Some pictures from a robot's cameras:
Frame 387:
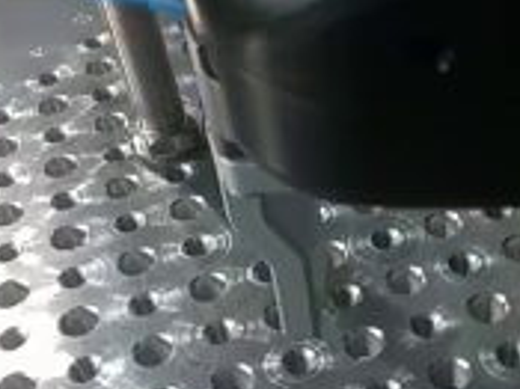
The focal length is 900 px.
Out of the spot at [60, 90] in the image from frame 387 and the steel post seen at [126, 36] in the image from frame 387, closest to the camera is the steel post seen at [126, 36] in the image from frame 387.
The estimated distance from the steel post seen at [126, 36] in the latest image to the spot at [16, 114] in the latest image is 6 cm.
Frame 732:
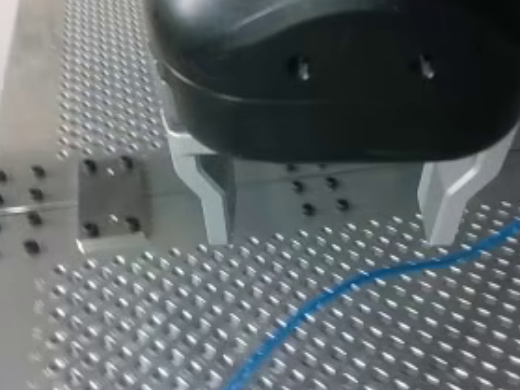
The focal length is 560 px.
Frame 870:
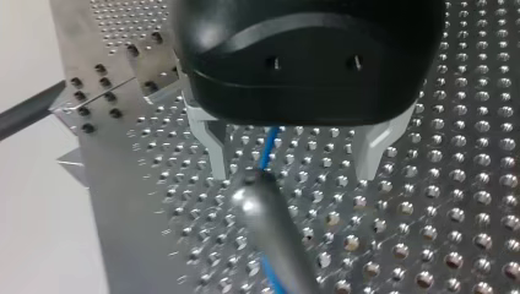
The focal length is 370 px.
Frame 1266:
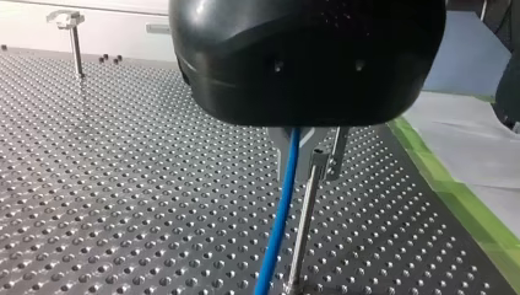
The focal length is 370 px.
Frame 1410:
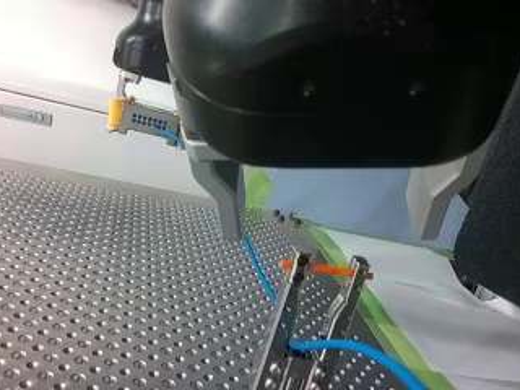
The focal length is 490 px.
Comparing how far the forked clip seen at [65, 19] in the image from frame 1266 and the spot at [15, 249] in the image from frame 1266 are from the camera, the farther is the forked clip seen at [65, 19] in the image from frame 1266.
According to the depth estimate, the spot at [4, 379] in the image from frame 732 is 34 cm from the camera.
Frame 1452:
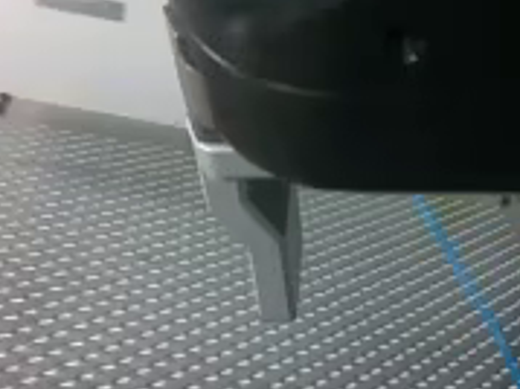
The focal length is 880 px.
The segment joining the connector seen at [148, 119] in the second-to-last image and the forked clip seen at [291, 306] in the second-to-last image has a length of 28 cm.
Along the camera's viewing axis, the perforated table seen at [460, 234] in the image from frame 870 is 22 cm out.
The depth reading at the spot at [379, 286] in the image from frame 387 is 20 cm.
